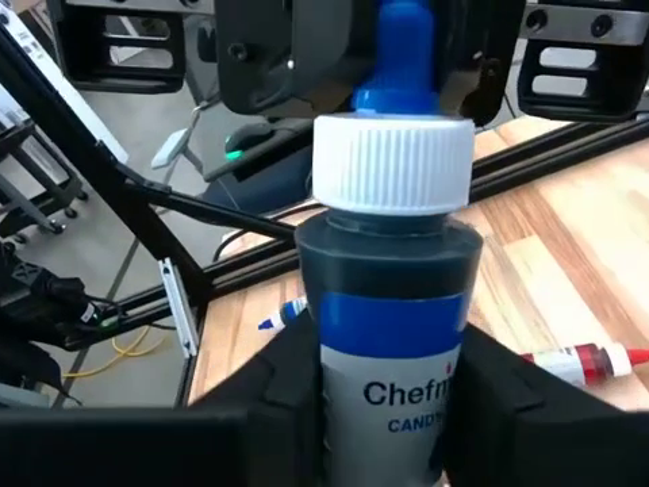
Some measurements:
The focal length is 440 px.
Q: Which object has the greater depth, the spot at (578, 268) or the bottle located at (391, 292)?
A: spot at (578, 268)
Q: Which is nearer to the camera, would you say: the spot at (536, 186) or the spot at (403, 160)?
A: spot at (403, 160)
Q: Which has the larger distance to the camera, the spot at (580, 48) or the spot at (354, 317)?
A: spot at (580, 48)
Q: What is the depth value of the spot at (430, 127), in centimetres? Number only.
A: 6.4
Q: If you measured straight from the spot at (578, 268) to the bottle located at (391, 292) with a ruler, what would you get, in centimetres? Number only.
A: 50.0
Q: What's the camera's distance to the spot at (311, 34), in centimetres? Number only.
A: 7.1
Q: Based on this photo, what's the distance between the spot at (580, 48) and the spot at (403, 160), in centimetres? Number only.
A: 11.0
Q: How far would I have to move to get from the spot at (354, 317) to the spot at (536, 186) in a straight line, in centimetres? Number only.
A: 62.3
